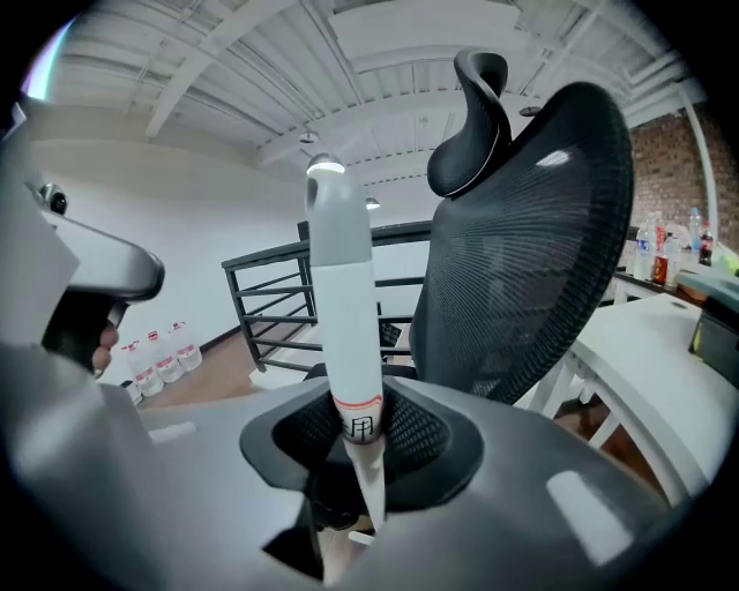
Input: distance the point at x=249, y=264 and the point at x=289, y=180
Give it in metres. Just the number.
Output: 3.295
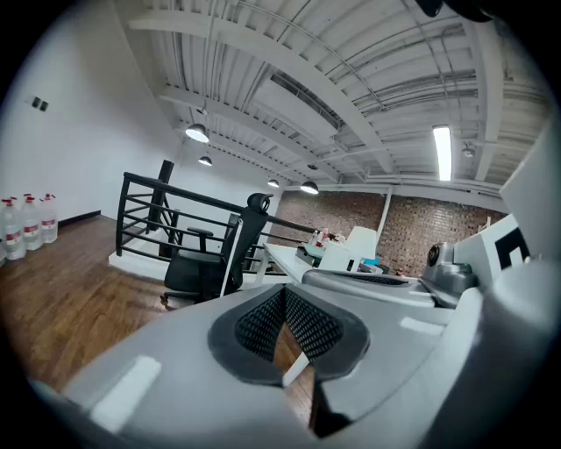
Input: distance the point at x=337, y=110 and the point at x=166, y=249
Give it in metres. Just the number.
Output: 5.006
